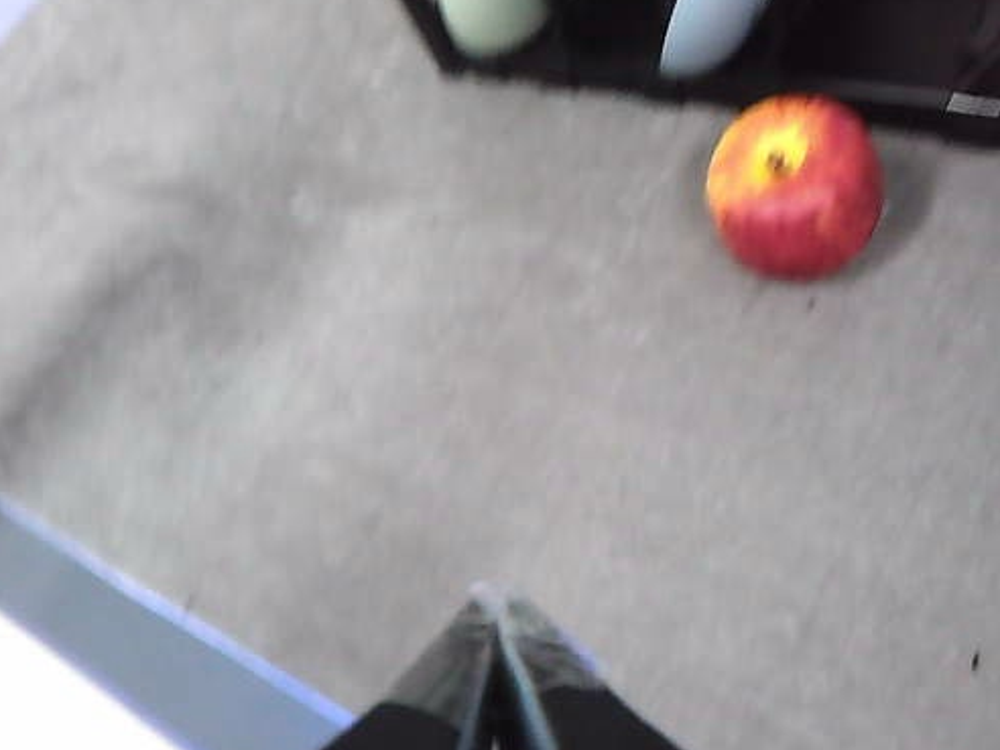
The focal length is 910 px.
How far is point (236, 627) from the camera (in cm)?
44.7
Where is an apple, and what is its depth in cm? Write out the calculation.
Location: (795, 173)
Edges: (795, 96), (795, 279)
Apparent span = 279 - 96 = 183 px
Physical span ≈ 7.4 cm
Depth = focal length × physical span / apparent span = 910 × 7.4 / 183 = 36.8 cm
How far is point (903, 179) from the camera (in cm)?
42.2
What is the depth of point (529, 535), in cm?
41.0
